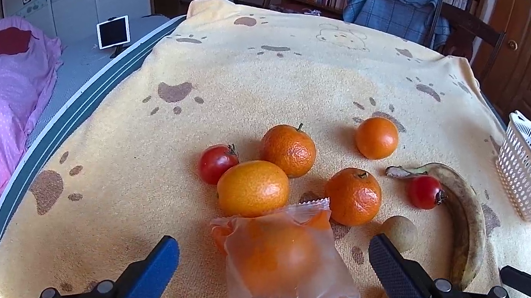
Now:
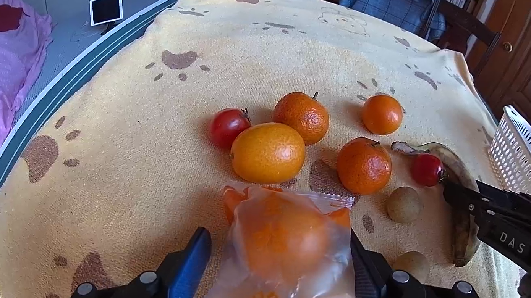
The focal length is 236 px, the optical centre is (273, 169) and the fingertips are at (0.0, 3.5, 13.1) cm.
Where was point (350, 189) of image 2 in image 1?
[337, 220]
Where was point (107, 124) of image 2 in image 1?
[107, 160]
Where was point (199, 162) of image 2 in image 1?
[190, 199]
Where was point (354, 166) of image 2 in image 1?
[339, 199]
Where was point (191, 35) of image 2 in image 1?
[187, 65]
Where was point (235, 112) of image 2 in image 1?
[221, 150]
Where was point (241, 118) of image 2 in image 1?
[227, 156]
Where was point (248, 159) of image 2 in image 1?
[231, 199]
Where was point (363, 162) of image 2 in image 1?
[348, 195]
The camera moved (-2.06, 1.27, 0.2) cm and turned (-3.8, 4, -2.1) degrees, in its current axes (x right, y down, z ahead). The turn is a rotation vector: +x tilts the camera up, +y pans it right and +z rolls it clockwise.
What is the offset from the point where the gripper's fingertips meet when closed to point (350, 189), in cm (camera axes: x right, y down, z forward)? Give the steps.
In image 1: (337, 220)
Lens distortion: small
Without the rotation = (337, 220) rotated by (3.8, -4, 2.1) degrees = (317, 205)
Shift in x = 317 - 350 = -33 px
Pixels from centre = 317 - 273 = 44 px
Depth = (focal length * move right - pixels from centre * move ahead) / shift = (236 * (-2.06) - 44 * 0.2) / (-33) = (-486.16 - 8.8) / (-33) = -494.96 / (-33) = 15.0 cm
Right of the camera: about 5.1 cm
Down from the camera: about 1.3 cm
From the fingertips = (right, down, depth) - fingertips = (5.1, 1.3, 15.0) - (0.0, 3.5, 13.1) = (5.1, -2.2, 1.9) cm
If I closed now, would that point be between the fingertips? no
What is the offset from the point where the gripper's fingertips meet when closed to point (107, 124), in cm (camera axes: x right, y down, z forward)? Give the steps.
In image 1: (107, 160)
Lens distortion: too large to triangulate
Estimated depth: about 15.3 cm
Right of the camera: about -13.4 cm
Down from the camera: about -3.7 cm
From the fingertips = (right, down, depth) - fingertips = (-13.4, -3.7, 15.3) - (0.0, 3.5, 13.1) = (-13.4, -7.2, 2.2) cm
If I closed now, would that point be between the fingertips? no
